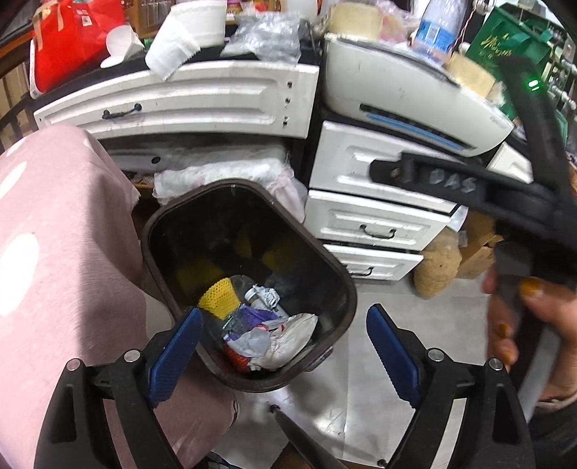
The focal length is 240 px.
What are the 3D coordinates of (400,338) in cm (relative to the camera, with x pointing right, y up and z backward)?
(4.5, -4.0, -7.9)

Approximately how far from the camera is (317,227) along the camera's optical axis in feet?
2.05

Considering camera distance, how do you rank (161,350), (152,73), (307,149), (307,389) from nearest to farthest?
(161,350) → (152,73) → (307,149) → (307,389)

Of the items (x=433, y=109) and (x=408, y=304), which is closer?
(x=433, y=109)

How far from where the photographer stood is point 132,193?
31.1cm

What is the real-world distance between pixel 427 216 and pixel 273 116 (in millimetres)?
468

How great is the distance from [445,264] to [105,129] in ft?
3.65

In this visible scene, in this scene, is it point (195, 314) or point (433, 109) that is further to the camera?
point (433, 109)

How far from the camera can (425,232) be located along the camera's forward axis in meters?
0.61

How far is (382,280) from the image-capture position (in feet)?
2.91

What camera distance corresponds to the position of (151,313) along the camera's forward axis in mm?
160

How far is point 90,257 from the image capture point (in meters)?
0.10

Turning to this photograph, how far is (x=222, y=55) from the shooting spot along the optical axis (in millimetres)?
269

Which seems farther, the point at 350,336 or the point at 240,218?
the point at 350,336

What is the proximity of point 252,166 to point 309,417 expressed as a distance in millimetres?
732

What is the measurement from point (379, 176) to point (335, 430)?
776 millimetres

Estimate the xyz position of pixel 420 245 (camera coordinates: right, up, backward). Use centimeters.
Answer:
(42.0, -3.2, -66.6)

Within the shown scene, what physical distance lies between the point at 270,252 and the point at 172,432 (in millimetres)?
344

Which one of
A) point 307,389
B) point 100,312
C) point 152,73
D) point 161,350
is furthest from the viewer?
point 307,389

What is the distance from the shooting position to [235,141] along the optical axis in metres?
0.55

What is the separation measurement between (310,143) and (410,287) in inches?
29.76

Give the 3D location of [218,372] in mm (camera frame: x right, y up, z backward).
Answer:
(-71, -139, -202)

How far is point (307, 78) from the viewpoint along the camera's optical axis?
32.3cm
